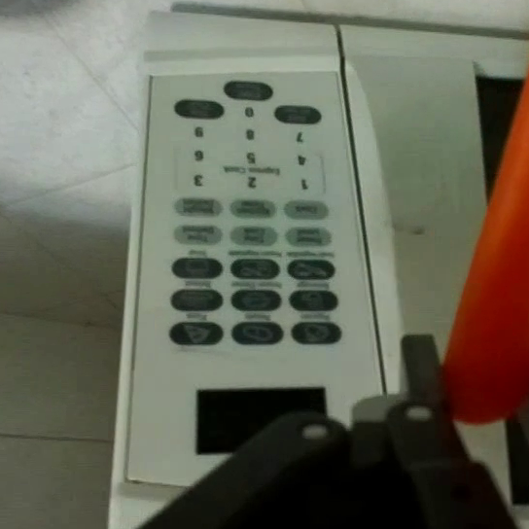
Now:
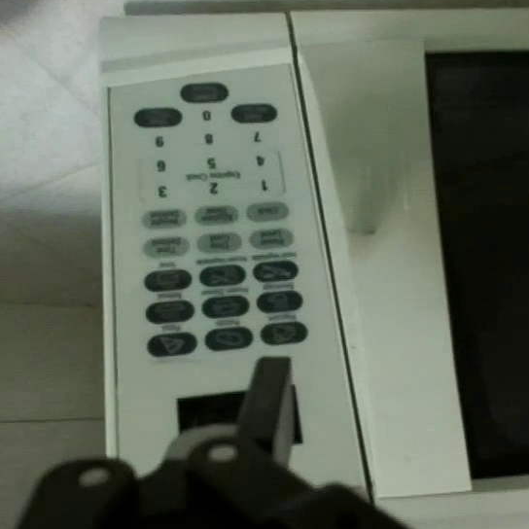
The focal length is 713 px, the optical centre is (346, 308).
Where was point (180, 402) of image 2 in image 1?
[201, 393]
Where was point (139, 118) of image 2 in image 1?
[180, 107]
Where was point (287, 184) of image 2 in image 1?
[327, 185]
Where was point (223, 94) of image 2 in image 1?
[267, 94]
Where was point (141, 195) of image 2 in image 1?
[176, 182]
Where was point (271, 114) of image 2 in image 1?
[315, 117]
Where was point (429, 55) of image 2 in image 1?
[480, 78]
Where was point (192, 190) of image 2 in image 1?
[229, 181]
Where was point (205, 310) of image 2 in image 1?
[234, 302]
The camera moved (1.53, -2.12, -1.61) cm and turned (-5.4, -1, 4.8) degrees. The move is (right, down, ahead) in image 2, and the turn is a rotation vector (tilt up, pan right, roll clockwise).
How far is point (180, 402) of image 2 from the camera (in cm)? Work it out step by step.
In image 1: (201, 393)
Lens distortion: small
Corrected for the turn = (201, 393) rotated by (5.4, 1, -4.8) degrees = (220, 336)
Shift in y = 336 - 402 = -66 px
Pixels from centre = 336 - 308 = 28 px
Depth = (focal length × move down - pixels from centre × move ahead) / shift = (713 × (-2.12) - 28 × (-1.61)) / (-66) = (-1511.56 - (-45.08)) / (-66) = -1466.48 / (-66) = 22.2 cm
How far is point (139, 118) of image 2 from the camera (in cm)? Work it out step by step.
In image 1: (180, 107)
Lens distortion: small
Corrected for the turn = (180, 107) rotated by (5.4, 1, -4.8) degrees = (169, 48)
Shift in y = 48 - 118 = -70 px
Pixels from centre = 48 - 308 = -260 px
Depth = (focal length × move down - pixels from centre × move ahead) / shift = (713 × (-2.12) - (-260) × (-1.61)) / (-70) = (-1511.56 - 418.6) / (-70) = -1930.16 / (-70) = 27.6 cm
